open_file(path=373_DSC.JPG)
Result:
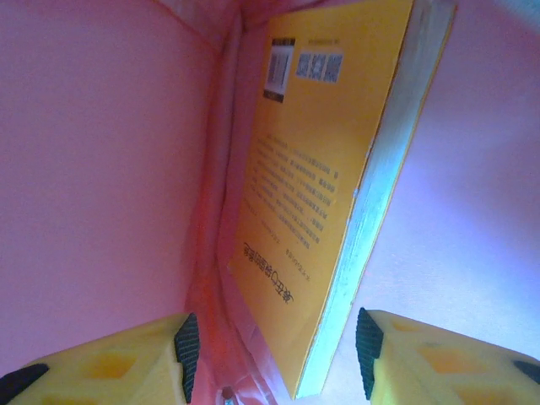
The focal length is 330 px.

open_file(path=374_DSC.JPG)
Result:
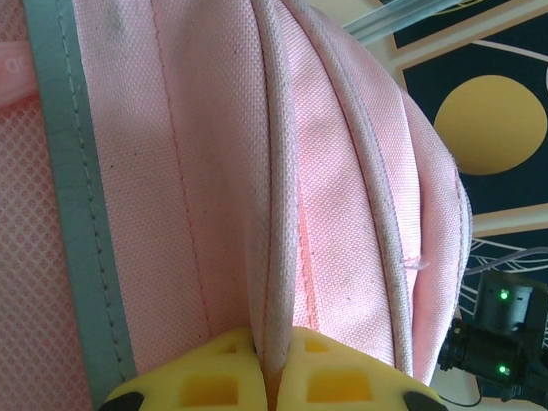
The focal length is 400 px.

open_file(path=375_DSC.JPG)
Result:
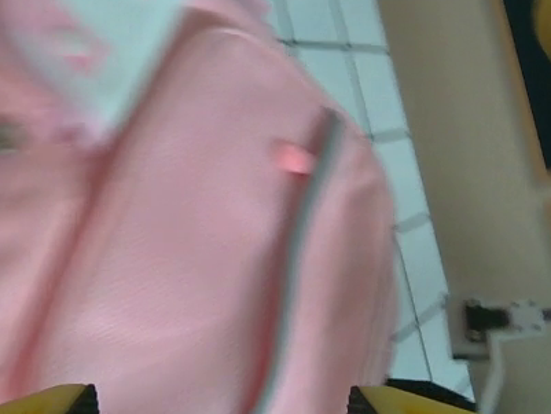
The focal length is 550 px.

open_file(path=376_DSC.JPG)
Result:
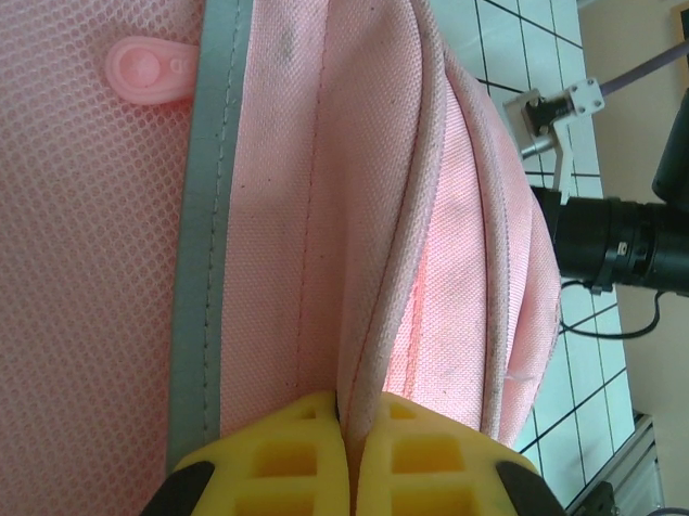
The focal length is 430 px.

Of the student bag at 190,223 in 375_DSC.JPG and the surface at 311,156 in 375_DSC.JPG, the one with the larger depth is the surface at 311,156 in 375_DSC.JPG.
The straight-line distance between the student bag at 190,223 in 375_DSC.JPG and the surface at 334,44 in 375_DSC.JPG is 39cm.
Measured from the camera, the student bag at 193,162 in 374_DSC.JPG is 10cm away.
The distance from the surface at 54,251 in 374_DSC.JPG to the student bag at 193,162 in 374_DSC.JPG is 4cm.
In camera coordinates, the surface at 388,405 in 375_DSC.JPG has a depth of 8cm.
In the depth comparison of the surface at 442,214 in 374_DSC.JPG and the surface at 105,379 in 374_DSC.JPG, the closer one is the surface at 105,379 in 374_DSC.JPG.
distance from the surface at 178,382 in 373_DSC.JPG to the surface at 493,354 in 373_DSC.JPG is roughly 7cm
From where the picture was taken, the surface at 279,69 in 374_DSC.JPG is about 9cm away.
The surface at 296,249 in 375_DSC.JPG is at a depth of 26cm.
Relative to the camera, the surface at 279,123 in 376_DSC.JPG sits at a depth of 10cm.
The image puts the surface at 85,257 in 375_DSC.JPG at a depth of 19cm.
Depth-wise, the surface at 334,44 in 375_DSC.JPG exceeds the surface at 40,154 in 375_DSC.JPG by 38cm.
